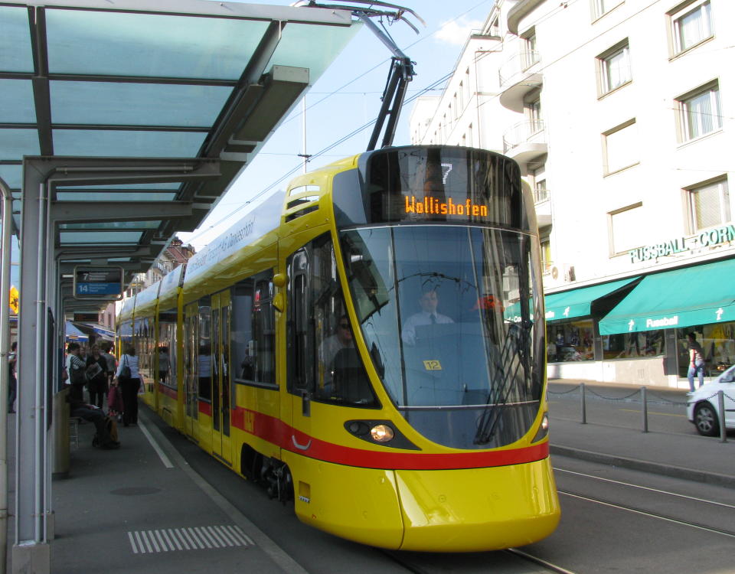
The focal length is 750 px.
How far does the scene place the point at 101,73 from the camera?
552 cm

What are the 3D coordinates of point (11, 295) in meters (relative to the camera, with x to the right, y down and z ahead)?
(-4.32, 0.10, 9.06)

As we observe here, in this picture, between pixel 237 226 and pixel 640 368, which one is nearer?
pixel 237 226

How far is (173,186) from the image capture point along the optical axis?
8.58 m

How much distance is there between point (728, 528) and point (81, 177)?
6.43 metres

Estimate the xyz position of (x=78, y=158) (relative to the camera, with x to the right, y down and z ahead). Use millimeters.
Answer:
(-2267, -1006, 5852)

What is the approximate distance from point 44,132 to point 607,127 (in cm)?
2397

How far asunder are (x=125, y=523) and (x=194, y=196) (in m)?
3.73

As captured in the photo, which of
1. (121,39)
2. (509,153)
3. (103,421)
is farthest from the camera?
(509,153)

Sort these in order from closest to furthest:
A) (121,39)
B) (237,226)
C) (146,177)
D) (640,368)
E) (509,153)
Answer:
(121,39), (146,177), (237,226), (640,368), (509,153)

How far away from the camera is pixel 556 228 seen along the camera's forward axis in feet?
100

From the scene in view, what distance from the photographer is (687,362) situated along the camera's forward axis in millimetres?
24047

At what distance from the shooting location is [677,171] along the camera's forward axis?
936 inches

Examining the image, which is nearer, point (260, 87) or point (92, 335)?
point (260, 87)

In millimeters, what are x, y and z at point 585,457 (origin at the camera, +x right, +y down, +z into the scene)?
(3366, 2633, 11531)

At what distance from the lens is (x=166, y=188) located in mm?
8672

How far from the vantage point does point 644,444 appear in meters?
12.4

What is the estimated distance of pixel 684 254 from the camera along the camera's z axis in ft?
75.9

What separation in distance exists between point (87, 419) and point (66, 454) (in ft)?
7.49

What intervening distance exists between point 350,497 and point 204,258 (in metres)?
6.57

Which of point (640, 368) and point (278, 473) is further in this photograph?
point (640, 368)

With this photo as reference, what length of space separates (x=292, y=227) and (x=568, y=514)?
3.83 metres

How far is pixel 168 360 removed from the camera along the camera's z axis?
14133 millimetres
